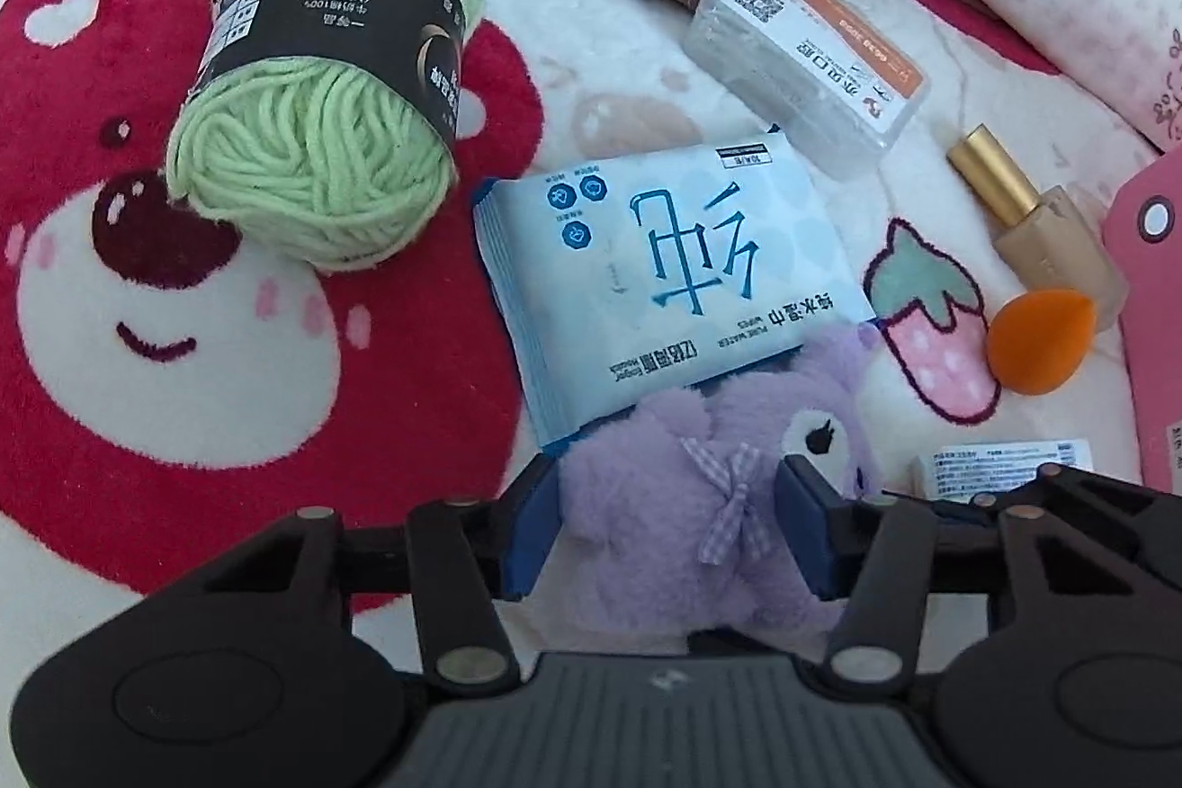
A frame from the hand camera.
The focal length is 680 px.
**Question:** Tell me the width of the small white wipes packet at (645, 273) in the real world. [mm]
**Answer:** ~71 mm

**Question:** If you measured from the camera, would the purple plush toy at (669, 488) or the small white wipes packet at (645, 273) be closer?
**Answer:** the purple plush toy

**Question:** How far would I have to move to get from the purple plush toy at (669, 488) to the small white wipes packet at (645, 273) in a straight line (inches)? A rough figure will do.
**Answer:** ~3 in

